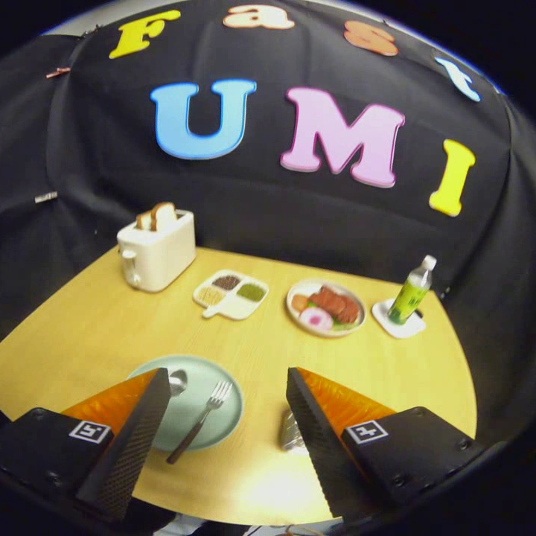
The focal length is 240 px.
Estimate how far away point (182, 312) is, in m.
0.554
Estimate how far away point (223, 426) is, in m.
0.307
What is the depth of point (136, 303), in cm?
56.9
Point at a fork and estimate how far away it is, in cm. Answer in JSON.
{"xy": [219, 395], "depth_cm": 35.9}
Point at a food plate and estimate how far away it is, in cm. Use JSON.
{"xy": [312, 317], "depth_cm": 53.1}
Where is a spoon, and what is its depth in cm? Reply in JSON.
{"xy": [176, 378], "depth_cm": 38.3}
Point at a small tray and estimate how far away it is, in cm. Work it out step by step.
Location: (229, 300)
Opposite edges: (193, 292), (266, 296)
Span in pixels = sqrt((266 - 193)**2 + (296 - 292)**2) = 73 px
True span ~ 18.0 cm
Depth = focal length * true span / span in pixels = 240 * 18.0 / 73 = 59.2 cm
